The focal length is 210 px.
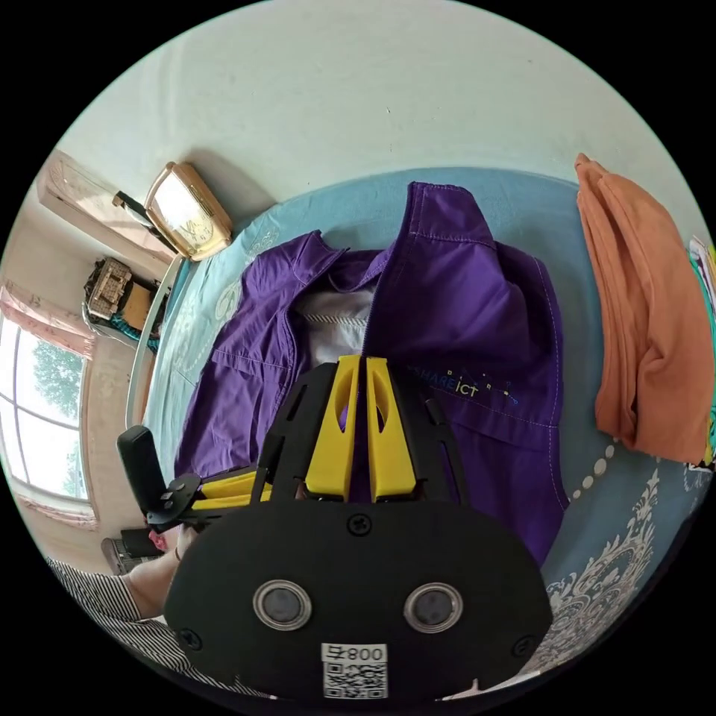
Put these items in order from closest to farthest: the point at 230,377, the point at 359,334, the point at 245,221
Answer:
the point at 359,334
the point at 230,377
the point at 245,221

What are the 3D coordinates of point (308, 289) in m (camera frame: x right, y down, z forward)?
(-0.085, -0.121, 0.318)

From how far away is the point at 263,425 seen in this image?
32.4cm

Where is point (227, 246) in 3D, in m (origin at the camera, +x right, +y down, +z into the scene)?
(-0.502, -0.444, 0.614)

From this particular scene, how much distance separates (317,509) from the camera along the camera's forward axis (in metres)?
0.048

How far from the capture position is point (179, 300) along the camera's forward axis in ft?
2.358

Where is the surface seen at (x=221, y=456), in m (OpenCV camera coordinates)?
(-0.296, 0.193, 0.362)

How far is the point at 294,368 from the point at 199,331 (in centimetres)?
49.6

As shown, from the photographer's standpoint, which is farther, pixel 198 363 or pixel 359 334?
pixel 198 363

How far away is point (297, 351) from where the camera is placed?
0.310 m

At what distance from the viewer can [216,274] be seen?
1.956ft

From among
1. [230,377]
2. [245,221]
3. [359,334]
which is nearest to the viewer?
[359,334]

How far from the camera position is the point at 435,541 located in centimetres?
4.0

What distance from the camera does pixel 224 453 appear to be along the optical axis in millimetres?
359

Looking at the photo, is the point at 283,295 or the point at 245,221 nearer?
the point at 283,295

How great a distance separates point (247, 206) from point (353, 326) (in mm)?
715

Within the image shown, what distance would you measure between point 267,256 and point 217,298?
0.312 m

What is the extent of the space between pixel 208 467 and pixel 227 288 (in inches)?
19.47

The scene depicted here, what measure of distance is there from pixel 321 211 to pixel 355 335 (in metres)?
0.373

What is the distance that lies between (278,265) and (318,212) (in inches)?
8.00

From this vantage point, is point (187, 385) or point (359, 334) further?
point (187, 385)

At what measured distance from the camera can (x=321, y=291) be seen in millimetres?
313

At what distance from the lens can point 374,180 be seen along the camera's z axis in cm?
38.2
